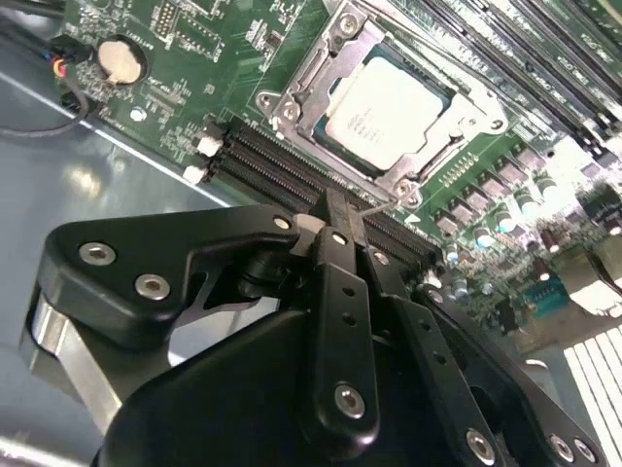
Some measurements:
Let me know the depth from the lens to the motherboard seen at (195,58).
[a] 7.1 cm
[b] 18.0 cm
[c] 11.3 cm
b
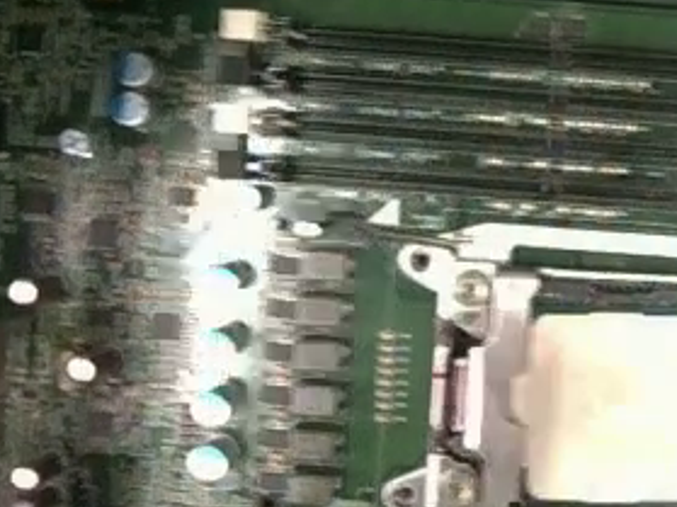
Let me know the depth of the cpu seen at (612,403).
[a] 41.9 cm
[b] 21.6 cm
b
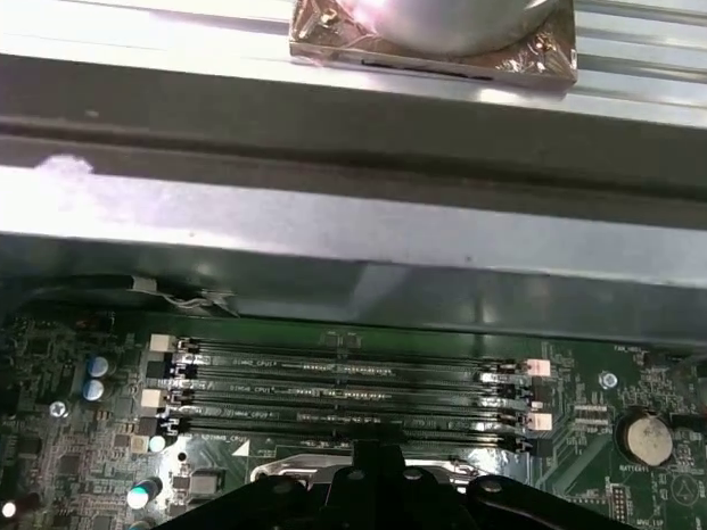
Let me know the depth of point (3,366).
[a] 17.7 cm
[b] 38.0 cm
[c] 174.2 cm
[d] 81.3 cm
a
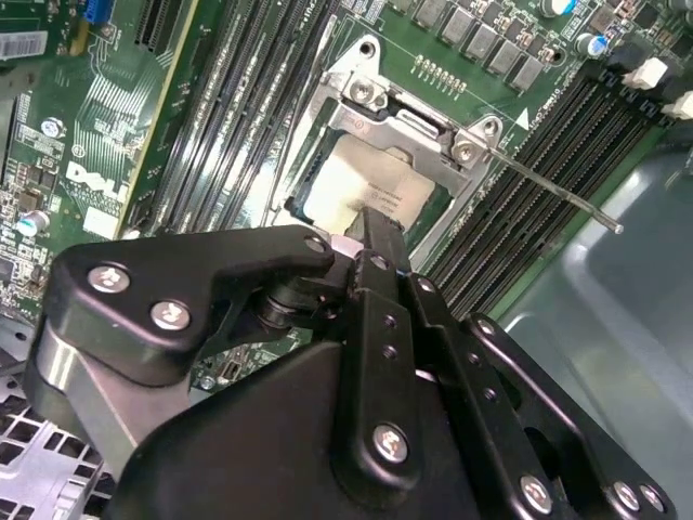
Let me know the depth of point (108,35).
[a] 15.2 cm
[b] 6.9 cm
a
